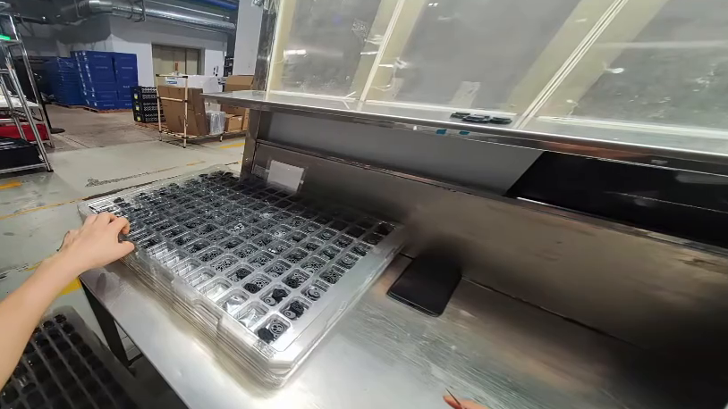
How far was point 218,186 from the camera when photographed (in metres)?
0.660

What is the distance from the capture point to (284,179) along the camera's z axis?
0.728 metres

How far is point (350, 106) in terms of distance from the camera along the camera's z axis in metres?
0.583

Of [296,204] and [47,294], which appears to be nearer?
[47,294]

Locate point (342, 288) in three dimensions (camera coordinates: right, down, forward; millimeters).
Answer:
(-27, 168, 464)

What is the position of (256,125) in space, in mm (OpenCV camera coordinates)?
(-242, -269, 679)

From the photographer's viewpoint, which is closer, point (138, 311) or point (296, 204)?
point (138, 311)

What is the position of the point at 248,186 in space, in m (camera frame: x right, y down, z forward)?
(-0.271, -0.065, 0.703)

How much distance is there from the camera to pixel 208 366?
1.038 ft

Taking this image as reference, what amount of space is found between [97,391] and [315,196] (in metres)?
0.802

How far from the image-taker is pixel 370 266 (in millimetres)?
539

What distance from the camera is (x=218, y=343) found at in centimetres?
35.2

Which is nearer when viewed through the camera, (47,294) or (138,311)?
(47,294)

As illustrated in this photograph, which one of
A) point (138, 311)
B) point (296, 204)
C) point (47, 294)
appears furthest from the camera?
point (296, 204)

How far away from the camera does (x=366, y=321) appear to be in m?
0.505

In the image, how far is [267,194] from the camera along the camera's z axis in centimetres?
68.1

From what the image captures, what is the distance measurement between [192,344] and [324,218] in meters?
0.405

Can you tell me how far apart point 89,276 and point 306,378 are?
406 millimetres

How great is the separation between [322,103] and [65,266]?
614 millimetres

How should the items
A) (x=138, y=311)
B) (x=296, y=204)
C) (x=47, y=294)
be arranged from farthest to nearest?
(x=296, y=204), (x=138, y=311), (x=47, y=294)

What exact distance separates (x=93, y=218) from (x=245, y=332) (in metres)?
0.343

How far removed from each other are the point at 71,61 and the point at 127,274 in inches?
322.25

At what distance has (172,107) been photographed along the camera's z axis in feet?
10.346
